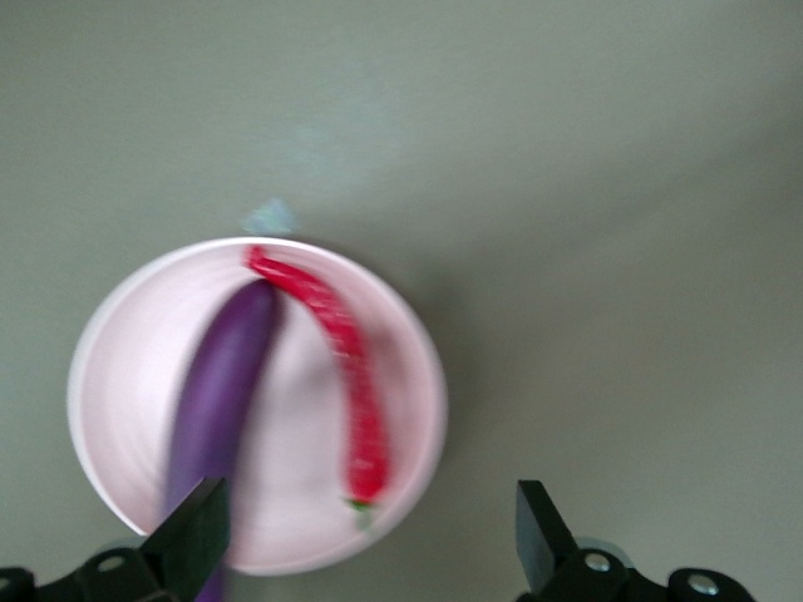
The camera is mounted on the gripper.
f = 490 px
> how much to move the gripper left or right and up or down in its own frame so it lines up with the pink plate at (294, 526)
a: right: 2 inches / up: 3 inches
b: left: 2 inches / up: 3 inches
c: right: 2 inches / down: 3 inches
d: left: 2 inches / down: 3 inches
d
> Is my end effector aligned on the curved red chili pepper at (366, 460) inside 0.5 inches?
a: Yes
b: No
b
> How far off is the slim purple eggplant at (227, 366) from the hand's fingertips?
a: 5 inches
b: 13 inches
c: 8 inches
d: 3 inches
a
